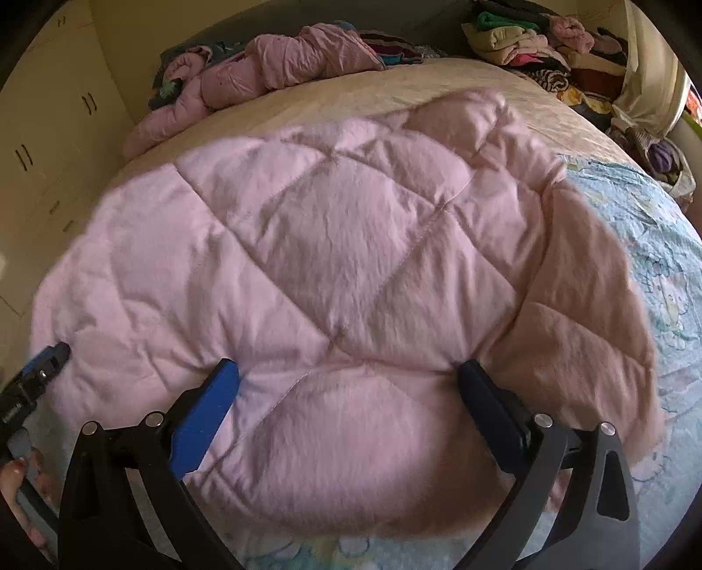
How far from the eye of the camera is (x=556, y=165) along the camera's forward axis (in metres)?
0.12

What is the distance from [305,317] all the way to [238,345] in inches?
1.20

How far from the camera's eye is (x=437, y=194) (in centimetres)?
12.5

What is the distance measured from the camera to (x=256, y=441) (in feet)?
0.28

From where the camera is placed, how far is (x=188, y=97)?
2.786 feet

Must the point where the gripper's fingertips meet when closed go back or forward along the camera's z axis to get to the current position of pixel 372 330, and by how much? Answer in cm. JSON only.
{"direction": "back", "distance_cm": 2.8}

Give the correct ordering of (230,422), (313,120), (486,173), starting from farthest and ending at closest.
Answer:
(313,120), (486,173), (230,422)

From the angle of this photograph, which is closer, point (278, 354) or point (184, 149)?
point (278, 354)

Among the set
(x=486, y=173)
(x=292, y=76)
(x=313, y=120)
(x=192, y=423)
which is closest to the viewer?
(x=192, y=423)

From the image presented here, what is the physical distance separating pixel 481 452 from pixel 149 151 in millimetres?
1496

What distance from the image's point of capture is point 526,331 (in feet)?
0.29

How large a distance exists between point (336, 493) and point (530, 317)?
0.320ft

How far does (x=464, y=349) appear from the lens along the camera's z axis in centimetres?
9.8

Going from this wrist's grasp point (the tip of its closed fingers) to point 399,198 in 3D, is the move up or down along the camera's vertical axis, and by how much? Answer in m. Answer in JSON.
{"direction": "up", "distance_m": 0.081}

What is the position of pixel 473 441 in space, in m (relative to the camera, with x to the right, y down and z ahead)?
(0.045, 0.056, 0.079)

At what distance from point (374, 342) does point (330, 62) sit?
1092 mm

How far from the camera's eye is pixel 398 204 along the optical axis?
12.4 centimetres

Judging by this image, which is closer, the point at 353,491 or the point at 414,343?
the point at 353,491

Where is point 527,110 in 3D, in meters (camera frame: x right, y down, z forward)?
(0.381, -0.379, 0.384)

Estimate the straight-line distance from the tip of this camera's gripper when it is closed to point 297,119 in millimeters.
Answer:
531

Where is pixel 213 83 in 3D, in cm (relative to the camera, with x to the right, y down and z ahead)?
(-59.8, -90.9, 81.8)

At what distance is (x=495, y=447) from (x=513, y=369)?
0.03 m

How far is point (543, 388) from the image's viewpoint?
0.07 metres

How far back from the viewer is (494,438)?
0.07 metres

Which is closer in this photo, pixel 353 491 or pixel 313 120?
pixel 353 491

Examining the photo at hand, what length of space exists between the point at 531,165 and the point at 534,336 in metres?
0.11

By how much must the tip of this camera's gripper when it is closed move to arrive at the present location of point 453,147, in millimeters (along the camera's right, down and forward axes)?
(66, -126, 16)
